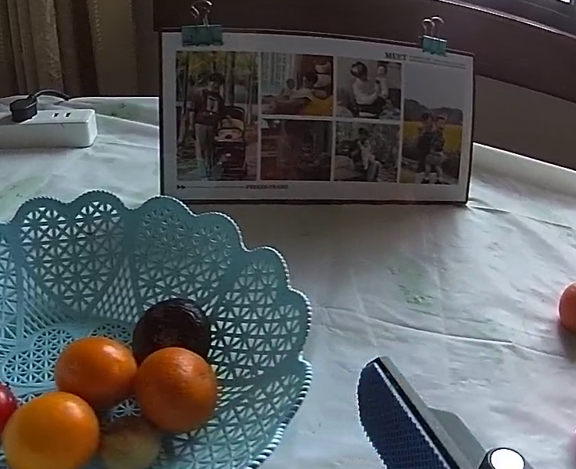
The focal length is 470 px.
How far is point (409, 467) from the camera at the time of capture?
87mm

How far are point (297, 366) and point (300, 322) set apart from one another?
2.4 centimetres

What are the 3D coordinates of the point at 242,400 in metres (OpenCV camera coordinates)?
(-0.018, 0.076, 0.207)

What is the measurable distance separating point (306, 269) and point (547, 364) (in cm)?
18.6

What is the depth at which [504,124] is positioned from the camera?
2.488ft

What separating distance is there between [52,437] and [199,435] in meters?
0.07

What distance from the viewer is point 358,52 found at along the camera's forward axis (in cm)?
38.3

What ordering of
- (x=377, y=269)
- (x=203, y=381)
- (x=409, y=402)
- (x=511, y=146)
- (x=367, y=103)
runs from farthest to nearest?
(x=511, y=146) > (x=367, y=103) > (x=377, y=269) > (x=203, y=381) > (x=409, y=402)

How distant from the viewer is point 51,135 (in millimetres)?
442

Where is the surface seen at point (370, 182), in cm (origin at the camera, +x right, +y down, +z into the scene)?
(7.4, -4.5, 41.7)

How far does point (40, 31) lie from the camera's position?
2.049 feet

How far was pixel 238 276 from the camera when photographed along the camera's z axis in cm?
25.6

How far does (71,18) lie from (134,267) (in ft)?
1.98

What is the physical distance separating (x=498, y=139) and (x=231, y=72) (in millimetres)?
589

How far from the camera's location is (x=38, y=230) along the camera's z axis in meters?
0.26

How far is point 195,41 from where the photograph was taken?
13.75 inches

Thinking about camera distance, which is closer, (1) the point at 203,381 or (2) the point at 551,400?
(1) the point at 203,381

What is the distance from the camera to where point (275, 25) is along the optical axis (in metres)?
0.76

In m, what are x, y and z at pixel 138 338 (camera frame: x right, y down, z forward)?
(-0.074, 0.053, 0.226)

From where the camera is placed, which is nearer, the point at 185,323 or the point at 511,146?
the point at 185,323

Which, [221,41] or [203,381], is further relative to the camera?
[221,41]

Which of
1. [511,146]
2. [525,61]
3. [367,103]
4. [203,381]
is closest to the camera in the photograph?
[203,381]

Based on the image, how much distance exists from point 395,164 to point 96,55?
55.4 cm
